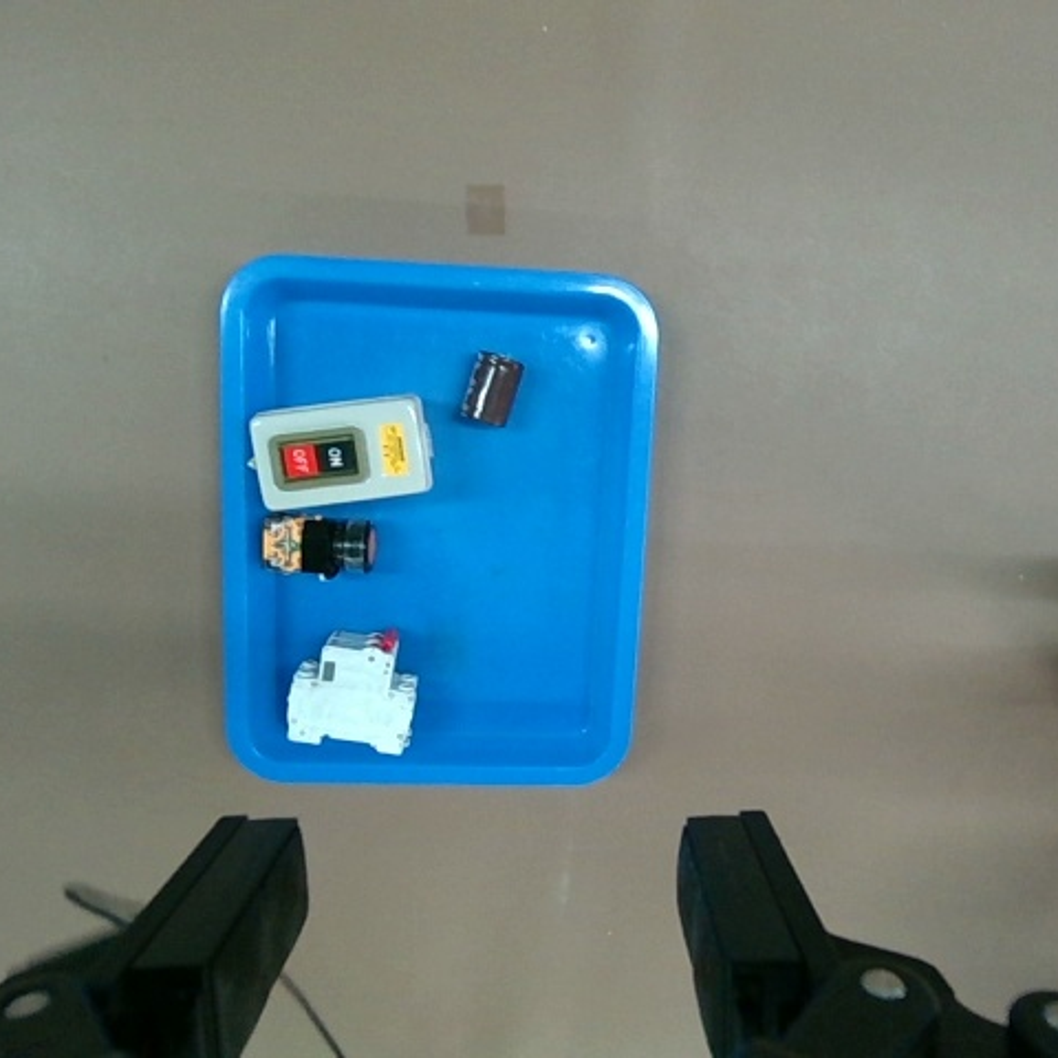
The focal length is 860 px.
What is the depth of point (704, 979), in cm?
13.4
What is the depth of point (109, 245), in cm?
51.5
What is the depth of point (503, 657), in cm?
58.6
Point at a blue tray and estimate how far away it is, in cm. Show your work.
Position in the image: (508, 574)
Opposite edges: (434, 781), (440, 265)
Span in the image = sqrt((440 - 434)**2 + (781 - 265)**2) = 516 px
True span ~ 32.9 cm
Distance = focal length * true span / span in the image = 860 * 32.9 / 516 = 54.8 cm
